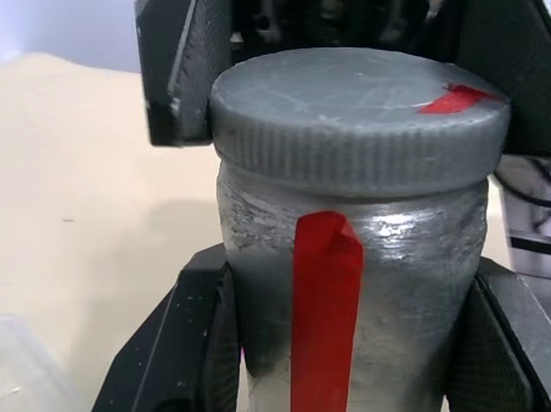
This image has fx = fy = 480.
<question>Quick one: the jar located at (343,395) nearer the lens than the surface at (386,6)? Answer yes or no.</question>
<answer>Yes.</answer>
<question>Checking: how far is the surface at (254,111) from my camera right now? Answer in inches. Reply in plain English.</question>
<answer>Seen from the camera, the surface at (254,111) lies at a depth of 2.5 inches.</answer>
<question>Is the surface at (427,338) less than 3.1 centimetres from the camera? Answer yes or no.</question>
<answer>No.</answer>
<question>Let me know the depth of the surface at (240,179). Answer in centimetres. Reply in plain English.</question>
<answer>The surface at (240,179) has a depth from the camera of 6.9 centimetres.</answer>
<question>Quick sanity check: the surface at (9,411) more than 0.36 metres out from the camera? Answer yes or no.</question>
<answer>No.</answer>
